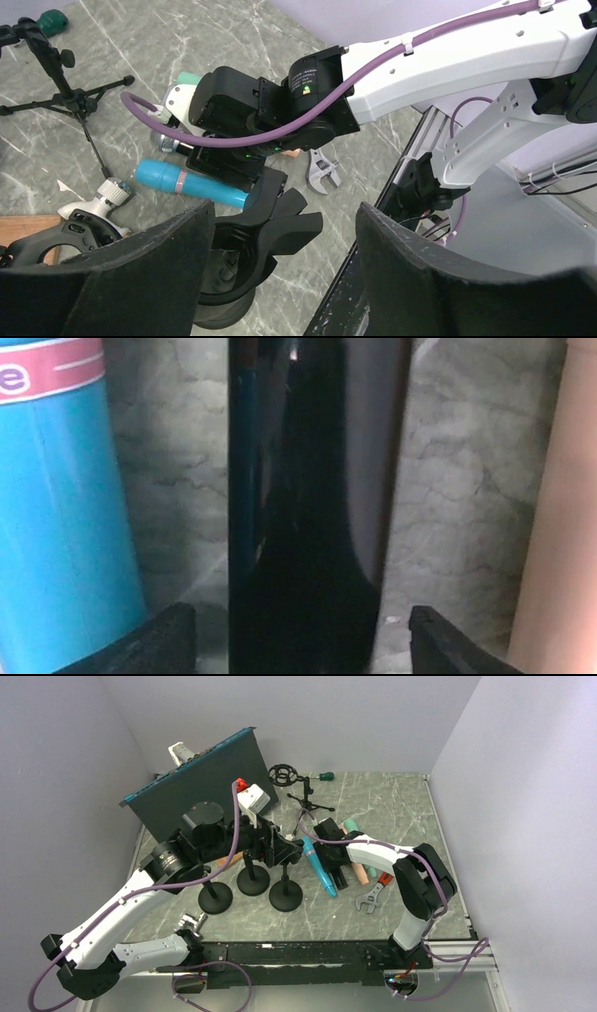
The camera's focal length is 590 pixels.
To be in line with the blue microphone at [12, 426], the fingertips should slide 4.7 centimeters left.
The fingertips would draw level with the black microphone at [319, 492] after a forward move of 0.7 centimeters.
In the left-right direction, the black microphone at [319, 492] is displaced from the claw by 0.5 centimeters right.
